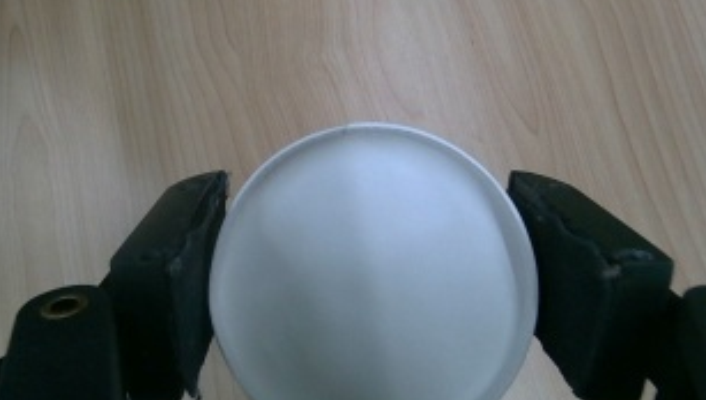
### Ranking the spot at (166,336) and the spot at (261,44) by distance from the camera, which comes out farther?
the spot at (261,44)

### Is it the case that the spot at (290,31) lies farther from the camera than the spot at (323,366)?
yes

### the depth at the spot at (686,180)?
approximately 283 mm

